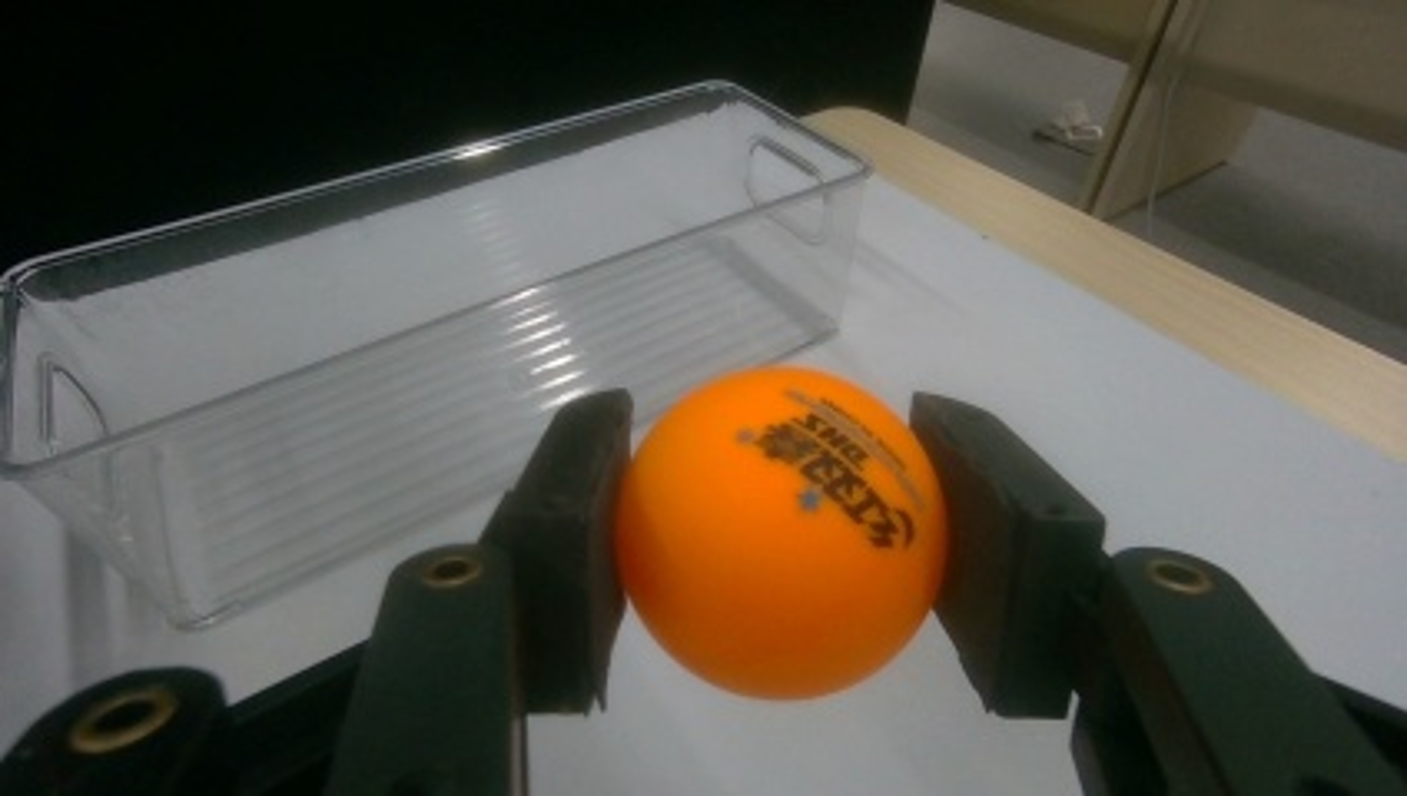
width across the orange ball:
35 millimeters
